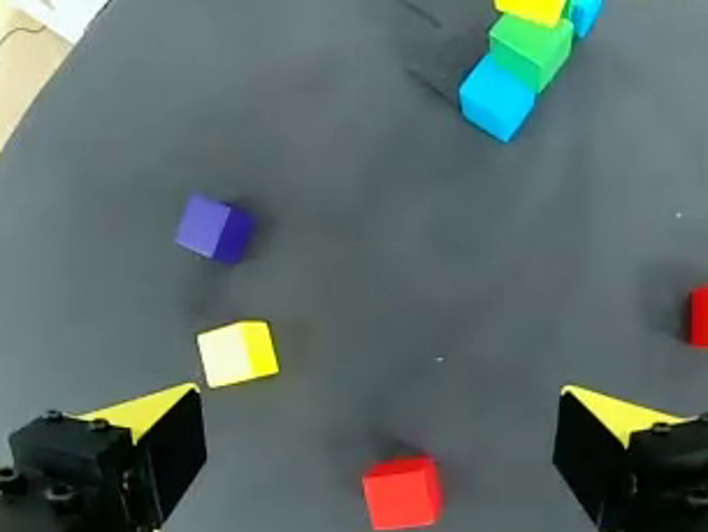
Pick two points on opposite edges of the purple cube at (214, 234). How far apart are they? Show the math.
Real span: about 3.3 cm
Edge pixels: (207, 258), (225, 203)
Apparent span = sqrt((225 - 207)^2 + (258 - 203)^2) = 58 px
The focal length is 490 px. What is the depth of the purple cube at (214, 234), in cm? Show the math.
Depth = focal length * real span / apparent span = 490 * 3.3 / 58 = 27.9 cm
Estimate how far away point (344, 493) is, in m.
0.242
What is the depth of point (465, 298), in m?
0.248
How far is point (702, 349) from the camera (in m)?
0.208
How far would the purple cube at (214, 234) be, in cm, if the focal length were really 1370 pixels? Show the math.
Depth = focal length * real span / apparent span = 1370 * 3.3 / 58 = 77.9 cm
